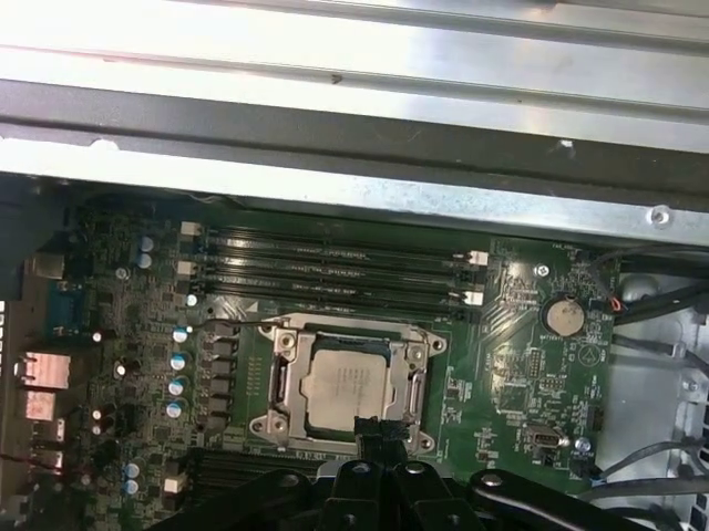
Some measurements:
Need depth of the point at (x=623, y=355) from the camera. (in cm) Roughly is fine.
26 cm, roughly.

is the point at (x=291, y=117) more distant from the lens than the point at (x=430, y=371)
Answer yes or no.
No.

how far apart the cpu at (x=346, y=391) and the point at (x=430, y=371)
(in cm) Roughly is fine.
roughly 5 cm

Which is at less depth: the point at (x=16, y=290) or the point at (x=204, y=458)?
The point at (x=16, y=290) is nearer the lens.

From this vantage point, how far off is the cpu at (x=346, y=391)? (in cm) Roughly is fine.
Somewhere near 24 cm.

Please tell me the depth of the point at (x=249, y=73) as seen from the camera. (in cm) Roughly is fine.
26 cm from the camera.

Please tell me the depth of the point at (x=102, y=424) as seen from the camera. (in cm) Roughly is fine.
Close to 24 cm.

